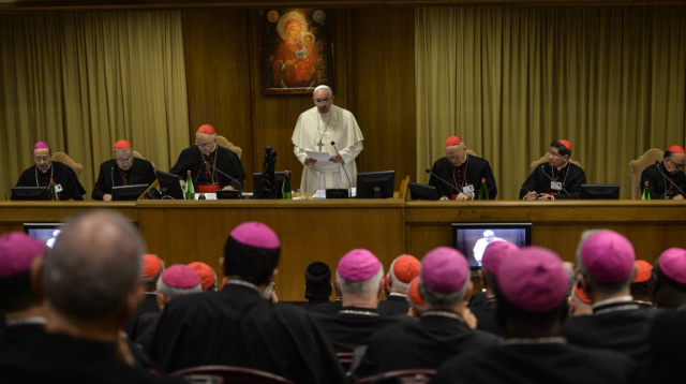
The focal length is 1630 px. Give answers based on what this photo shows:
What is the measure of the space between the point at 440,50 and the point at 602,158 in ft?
7.75

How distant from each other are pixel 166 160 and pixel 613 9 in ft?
18.6

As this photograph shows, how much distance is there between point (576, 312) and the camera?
7020 mm

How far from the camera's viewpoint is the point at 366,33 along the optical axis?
19359mm

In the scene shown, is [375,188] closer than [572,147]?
Yes

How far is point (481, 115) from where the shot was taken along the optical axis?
63.9ft

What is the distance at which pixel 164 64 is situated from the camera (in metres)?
19.7

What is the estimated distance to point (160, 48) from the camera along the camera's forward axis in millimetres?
19609

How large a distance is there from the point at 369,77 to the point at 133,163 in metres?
4.01

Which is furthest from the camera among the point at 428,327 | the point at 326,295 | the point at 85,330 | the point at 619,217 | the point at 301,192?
the point at 301,192

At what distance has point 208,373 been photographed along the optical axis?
514 centimetres

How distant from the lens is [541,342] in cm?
455

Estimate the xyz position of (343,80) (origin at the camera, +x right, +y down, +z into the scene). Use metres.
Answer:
(0.01, -1.32, 19.36)

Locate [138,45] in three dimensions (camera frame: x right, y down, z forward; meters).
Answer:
(-2.47, -1.77, 19.70)

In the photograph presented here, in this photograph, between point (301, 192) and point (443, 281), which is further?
point (301, 192)

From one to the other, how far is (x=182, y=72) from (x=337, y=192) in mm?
6890

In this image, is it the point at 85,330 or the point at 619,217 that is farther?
the point at 619,217

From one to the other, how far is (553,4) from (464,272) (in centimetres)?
1042

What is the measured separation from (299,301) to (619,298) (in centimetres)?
662

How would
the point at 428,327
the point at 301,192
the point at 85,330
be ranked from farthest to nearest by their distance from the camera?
the point at 301,192 → the point at 428,327 → the point at 85,330

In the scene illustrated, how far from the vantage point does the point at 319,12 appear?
19.0 meters

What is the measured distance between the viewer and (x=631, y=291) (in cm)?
742

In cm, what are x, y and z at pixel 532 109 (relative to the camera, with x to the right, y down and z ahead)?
(225, -98, 1939)
